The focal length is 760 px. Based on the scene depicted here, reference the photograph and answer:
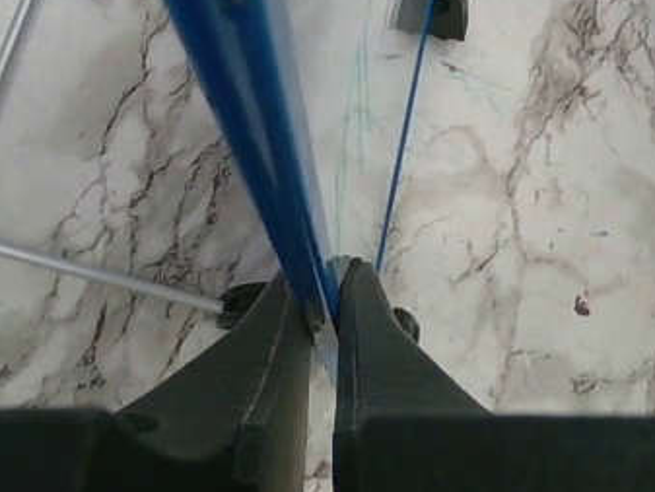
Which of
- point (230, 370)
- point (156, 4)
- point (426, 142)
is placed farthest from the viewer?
point (426, 142)

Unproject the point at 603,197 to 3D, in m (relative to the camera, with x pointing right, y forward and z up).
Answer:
(0.129, 0.349, 0.023)

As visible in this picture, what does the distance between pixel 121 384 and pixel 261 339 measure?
0.175 metres

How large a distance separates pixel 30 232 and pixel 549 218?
0.699 ft

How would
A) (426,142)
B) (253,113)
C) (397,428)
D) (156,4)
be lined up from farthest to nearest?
1. (426,142)
2. (156,4)
3. (253,113)
4. (397,428)

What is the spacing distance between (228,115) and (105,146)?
21.8cm

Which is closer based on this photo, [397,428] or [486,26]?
[397,428]

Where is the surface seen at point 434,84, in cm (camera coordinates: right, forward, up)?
(4.7, 32.8, 7.1)

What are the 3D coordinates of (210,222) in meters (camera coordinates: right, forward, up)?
(-0.043, 0.284, 0.009)

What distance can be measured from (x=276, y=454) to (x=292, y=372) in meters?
0.019

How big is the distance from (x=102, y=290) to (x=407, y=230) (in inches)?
4.72

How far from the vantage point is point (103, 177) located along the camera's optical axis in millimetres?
274

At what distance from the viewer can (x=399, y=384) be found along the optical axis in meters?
0.088

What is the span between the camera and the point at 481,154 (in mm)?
330

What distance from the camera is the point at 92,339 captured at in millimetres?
263

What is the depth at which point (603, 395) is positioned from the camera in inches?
12.95

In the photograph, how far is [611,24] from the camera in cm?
37.1

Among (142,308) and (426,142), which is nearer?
(142,308)

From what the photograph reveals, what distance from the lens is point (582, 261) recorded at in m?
0.338

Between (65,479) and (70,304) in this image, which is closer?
(65,479)

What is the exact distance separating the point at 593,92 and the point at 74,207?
242 mm

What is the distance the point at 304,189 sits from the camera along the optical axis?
0.084 m

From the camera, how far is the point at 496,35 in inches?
13.57
